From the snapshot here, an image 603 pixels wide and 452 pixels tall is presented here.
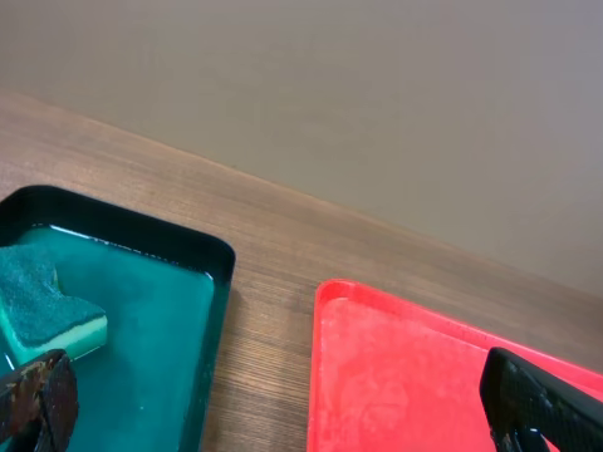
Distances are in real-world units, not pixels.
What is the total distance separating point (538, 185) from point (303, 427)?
0.531m

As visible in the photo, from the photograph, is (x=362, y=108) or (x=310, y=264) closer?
(x=310, y=264)

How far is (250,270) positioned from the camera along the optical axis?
0.417 m

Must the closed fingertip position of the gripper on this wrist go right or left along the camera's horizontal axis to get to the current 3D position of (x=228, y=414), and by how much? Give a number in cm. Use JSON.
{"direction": "left", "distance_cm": 4.4}

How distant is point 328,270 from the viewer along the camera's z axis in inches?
18.71

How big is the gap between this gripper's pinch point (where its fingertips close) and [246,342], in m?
0.249

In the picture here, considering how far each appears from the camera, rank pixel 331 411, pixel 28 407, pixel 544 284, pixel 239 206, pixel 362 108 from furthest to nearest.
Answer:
pixel 544 284 > pixel 362 108 > pixel 239 206 > pixel 331 411 > pixel 28 407

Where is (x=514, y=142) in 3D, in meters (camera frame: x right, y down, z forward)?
(0.302, -0.119, 0.593)

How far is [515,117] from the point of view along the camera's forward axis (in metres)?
0.576

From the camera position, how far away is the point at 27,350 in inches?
8.77

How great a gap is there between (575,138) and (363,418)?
515 mm

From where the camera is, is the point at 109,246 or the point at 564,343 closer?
the point at 109,246

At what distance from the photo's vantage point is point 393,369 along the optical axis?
1.210ft

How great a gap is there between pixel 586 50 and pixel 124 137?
0.619 meters

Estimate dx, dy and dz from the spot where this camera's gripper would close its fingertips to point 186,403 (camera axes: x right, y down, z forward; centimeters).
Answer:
(-6.9, 8.2, 16.7)

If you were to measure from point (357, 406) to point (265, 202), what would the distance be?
1.018 ft

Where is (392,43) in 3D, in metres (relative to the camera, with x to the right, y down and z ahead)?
(0.116, -0.235, 0.529)

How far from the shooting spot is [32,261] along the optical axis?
0.895 feet

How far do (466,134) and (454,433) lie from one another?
40.7 centimetres

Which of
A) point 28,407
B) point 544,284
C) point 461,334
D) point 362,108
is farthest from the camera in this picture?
point 544,284

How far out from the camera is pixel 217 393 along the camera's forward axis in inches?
11.14

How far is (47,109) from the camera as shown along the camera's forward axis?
0.547m

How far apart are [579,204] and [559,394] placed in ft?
2.252

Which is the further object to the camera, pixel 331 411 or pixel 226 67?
pixel 226 67

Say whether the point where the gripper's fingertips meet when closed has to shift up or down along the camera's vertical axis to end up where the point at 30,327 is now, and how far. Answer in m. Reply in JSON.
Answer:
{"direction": "down", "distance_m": 0.027}

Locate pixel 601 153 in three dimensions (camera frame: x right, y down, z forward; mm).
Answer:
(427, -103, 600)

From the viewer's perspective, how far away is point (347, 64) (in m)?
0.543
